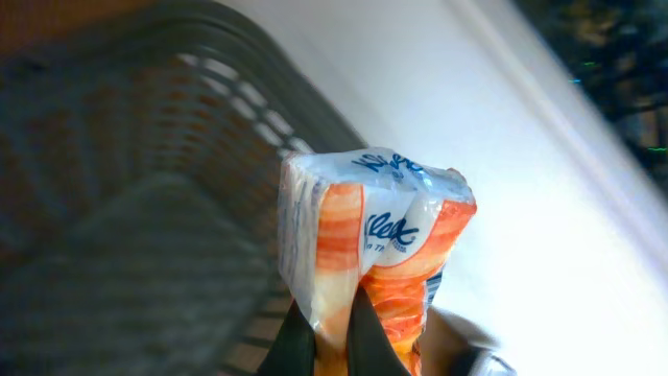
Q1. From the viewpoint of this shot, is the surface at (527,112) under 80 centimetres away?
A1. yes

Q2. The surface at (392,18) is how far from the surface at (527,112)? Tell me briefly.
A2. 17.4 centimetres

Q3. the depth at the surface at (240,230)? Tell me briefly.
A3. Approximately 46.0 centimetres.

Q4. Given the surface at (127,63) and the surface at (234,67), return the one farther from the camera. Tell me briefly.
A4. The surface at (234,67) is more distant.

